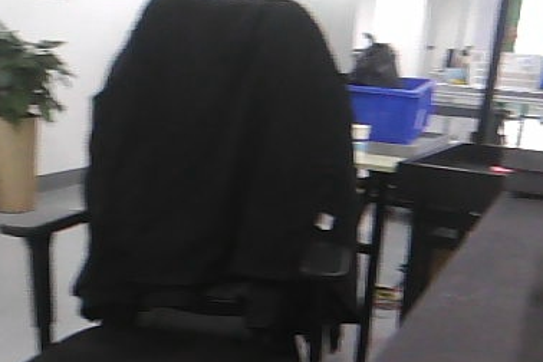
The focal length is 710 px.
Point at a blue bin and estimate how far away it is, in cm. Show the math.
Pixel: (397, 112)
Edge pixels: (390, 89), (390, 142)
Size in pixels = 142 - 89 = 53 px
Physical size ~ 14.8 cm
Depth = focal length * physical size / size in pixels = 710 * 14.8 / 53 = 198.3 cm
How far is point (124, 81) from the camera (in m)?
1.359
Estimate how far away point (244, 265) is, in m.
1.385
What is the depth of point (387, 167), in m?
1.862
